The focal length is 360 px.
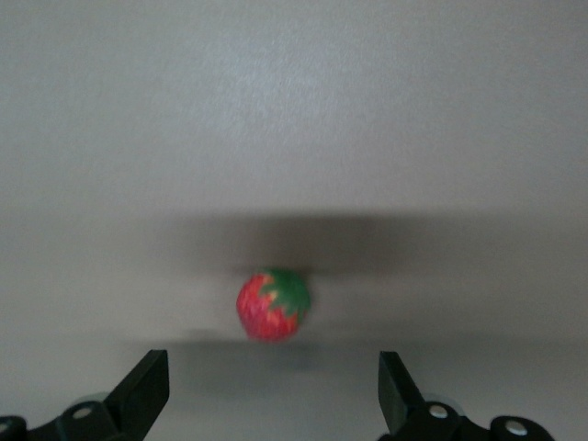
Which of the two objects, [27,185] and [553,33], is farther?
[27,185]

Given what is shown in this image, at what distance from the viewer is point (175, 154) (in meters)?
0.163

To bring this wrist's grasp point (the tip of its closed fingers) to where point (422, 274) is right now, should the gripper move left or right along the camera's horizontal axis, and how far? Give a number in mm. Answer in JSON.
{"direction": "right", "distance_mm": 70}

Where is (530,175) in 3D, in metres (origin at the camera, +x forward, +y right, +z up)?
(0.159, 0.105, 0.022)

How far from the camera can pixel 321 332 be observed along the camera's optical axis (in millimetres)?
176

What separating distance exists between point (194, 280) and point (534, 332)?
0.548 ft

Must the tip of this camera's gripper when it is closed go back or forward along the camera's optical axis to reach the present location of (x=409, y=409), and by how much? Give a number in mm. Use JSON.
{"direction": "back", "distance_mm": 52}

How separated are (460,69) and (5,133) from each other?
207 millimetres

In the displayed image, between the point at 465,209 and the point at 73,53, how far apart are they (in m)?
0.190

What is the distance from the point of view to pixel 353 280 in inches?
6.73

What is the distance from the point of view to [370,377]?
180 millimetres

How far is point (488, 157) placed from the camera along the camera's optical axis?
0.159m

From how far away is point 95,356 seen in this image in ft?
0.597

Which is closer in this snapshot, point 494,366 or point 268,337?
point 268,337

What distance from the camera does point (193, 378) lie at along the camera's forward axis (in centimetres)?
18.3

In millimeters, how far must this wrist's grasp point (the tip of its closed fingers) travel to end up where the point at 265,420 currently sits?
46

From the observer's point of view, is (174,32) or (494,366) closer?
(174,32)

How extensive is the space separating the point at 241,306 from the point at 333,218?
0.058 meters

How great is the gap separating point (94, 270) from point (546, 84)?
0.733ft

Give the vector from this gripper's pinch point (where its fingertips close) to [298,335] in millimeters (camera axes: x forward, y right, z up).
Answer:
(12, 11, 7)

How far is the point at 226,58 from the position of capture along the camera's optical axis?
15.5cm

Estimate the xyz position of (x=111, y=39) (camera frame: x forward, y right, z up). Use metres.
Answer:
(0.155, -0.082, 0.082)

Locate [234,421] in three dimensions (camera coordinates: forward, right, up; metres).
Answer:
(0.186, -0.033, -0.104)

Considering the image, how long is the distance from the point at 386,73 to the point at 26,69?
160 mm

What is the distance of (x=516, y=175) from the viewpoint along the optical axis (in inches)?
6.28
